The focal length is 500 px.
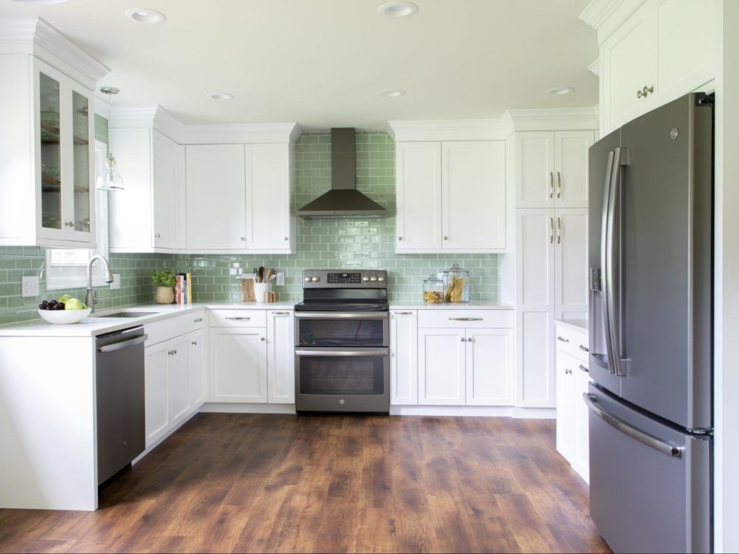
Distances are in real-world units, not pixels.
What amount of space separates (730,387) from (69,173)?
3133 mm

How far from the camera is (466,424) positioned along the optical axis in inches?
154

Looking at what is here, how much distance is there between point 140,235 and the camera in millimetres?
3812

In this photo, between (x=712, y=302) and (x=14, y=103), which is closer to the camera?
(x=712, y=302)

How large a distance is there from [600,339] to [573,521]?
934 millimetres

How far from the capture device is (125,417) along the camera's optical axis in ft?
9.13

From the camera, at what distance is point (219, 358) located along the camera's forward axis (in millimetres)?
4159

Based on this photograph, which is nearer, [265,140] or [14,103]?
[14,103]

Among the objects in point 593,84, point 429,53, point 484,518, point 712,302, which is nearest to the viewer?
point 712,302

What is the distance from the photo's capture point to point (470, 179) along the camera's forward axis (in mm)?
4271

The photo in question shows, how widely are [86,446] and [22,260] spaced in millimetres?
1203

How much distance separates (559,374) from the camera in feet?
9.96

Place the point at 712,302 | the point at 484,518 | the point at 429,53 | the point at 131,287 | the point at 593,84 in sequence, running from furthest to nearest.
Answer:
the point at 131,287, the point at 593,84, the point at 429,53, the point at 484,518, the point at 712,302

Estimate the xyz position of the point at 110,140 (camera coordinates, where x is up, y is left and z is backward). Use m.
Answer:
(1.05, 1.99, -3.83)

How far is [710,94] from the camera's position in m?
1.61

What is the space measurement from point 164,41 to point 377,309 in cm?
237

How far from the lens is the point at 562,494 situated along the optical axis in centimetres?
267

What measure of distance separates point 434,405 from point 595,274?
2321 mm

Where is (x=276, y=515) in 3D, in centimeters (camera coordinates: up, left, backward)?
(-116, 45, -244)

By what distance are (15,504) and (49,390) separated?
598 mm

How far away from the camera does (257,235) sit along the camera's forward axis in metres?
4.36

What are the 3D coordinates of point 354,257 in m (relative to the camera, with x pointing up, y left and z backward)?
(0.18, 0.14, -4.65)

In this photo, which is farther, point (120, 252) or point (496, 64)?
point (120, 252)
